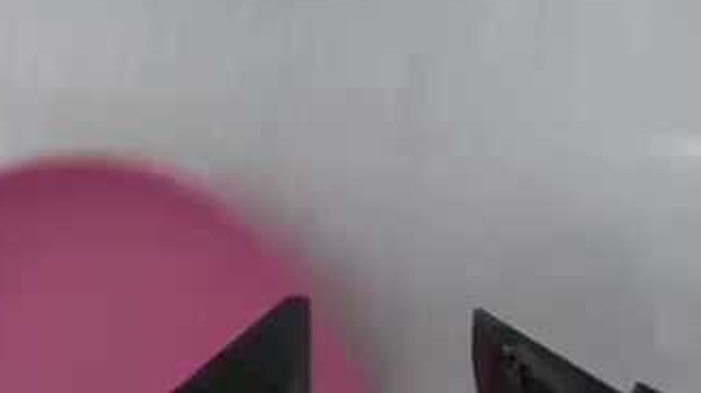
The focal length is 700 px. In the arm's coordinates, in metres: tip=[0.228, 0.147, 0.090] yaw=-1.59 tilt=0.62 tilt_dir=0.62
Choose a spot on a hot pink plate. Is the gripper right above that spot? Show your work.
Hot pink plate: pixel (88, 351)
Spot straight below the gripper: (486, 305)
Offset right in the image ≈ -0.139 m
Offset up in the image ≈ -0.018 m
Image right, in the arm's axes = (cos(yaw), sin(yaw)) = (cos(-1.59), sin(-1.59)) = (-0.019, -1.000)
Image up, in the arm's axes = (-sin(yaw), cos(yaw)) = (1.000, -0.019)
Move = offset right × image right + offset up × image up = -0.139 × (-0.019, -1.000) + (-0.018) × (1.000, -0.019) = (-0.015, 0.139) m
Goal = tip + move = (0.228, 0.147) + (-0.015, 0.139) = (0.213, 0.286) m
Distance to move = √((-0.015)² + 0.139²) = 0.140 m
Lined up (within 0.02 m)? 0.140 ≥ 0.02, so no
